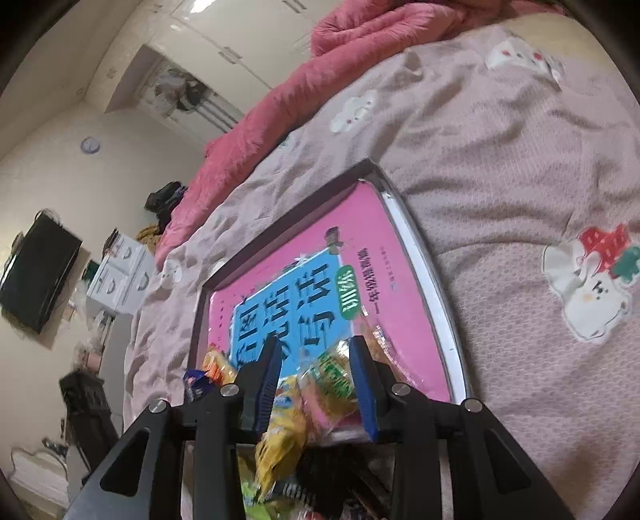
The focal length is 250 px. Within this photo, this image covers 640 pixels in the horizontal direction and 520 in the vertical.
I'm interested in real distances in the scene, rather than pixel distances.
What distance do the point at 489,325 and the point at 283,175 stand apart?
0.327 meters

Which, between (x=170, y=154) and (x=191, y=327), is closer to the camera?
(x=191, y=327)

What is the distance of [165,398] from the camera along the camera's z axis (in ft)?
1.180

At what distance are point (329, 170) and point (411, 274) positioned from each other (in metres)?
0.180

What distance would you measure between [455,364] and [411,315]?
4.5 cm

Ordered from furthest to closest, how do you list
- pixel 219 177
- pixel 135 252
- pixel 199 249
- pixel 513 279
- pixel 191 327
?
1. pixel 135 252
2. pixel 219 177
3. pixel 199 249
4. pixel 191 327
5. pixel 513 279

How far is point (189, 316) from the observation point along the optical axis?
38.9 centimetres

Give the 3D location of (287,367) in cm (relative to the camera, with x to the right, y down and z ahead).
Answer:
(-2.5, 7.6, 20.2)

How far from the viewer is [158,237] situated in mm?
1507

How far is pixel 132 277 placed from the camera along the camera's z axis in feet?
4.136

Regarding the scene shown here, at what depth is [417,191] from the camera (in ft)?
0.612

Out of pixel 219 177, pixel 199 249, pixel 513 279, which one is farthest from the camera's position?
pixel 219 177

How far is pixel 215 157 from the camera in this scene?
75.5 cm

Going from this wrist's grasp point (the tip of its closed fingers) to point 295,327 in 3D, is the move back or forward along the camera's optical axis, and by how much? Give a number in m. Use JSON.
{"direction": "forward", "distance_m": 0.090}

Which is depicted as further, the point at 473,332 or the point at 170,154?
the point at 170,154

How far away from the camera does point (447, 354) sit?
0.125m

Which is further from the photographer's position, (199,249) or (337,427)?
(199,249)

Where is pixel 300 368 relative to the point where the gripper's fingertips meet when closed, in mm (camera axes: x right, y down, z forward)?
(-15, 36, 64)

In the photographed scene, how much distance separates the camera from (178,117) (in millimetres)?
2311

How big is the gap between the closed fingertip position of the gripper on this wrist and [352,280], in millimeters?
84

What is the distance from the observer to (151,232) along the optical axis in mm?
1537

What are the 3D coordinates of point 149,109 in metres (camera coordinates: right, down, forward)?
(-2.222, -2.250, 2.077)

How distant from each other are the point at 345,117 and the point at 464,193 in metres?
0.272

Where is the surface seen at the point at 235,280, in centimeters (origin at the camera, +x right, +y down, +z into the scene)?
(-11.6, 0.1, 33.7)

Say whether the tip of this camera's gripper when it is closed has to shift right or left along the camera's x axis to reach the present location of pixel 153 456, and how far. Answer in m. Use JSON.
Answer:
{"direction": "left", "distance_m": 0.047}

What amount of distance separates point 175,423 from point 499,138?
262mm

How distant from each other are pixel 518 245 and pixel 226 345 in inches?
12.35
